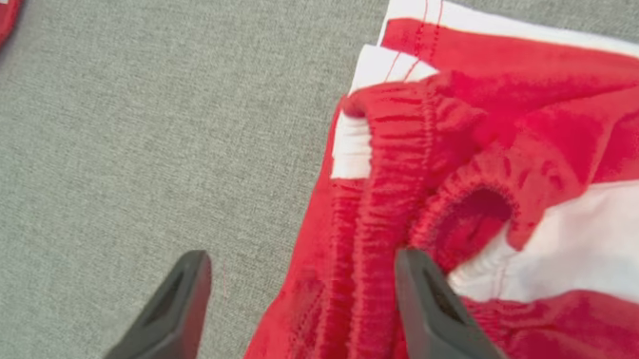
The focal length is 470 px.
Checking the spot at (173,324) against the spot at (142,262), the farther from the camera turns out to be the spot at (142,262).
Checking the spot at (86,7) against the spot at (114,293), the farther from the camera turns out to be the spot at (86,7).
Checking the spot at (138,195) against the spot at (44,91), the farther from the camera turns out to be the spot at (44,91).
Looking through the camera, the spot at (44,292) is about 20.9 cm away.
